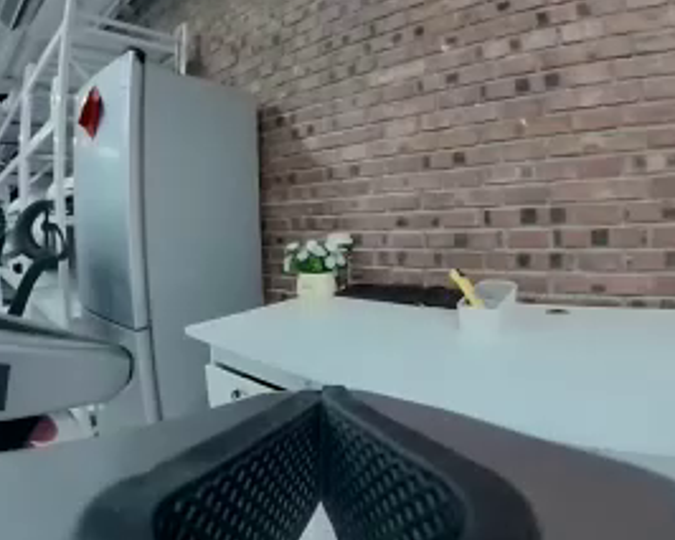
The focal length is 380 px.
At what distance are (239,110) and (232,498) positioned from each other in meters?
1.423

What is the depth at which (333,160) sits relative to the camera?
4.168 ft

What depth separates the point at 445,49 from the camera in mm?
975

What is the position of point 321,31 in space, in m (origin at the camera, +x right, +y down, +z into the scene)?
(-0.056, -0.855, 1.214)

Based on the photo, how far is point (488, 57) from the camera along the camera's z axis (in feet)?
2.984

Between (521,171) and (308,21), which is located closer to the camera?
(521,171)

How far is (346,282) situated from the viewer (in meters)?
1.253

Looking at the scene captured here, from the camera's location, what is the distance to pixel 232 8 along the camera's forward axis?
4.843ft

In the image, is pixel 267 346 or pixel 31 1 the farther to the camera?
pixel 31 1

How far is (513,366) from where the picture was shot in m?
0.619

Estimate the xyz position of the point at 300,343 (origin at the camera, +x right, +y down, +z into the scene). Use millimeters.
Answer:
(-76, 154, 805)

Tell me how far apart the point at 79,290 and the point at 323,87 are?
119.4 cm

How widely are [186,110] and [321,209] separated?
0.569 m

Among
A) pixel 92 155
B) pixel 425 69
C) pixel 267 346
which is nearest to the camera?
pixel 267 346

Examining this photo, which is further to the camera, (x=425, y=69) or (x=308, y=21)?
(x=308, y=21)

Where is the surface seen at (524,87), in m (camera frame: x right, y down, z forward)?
(0.496, -0.463, 0.876)

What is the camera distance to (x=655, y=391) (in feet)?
1.478

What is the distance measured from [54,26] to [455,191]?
305.5 centimetres

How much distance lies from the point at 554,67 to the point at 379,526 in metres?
1.075

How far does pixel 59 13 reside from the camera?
1.944 metres

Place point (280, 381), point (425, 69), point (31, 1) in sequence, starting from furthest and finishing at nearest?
point (31, 1)
point (425, 69)
point (280, 381)

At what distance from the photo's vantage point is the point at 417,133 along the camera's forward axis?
1.078m

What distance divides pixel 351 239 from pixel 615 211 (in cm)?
77.9
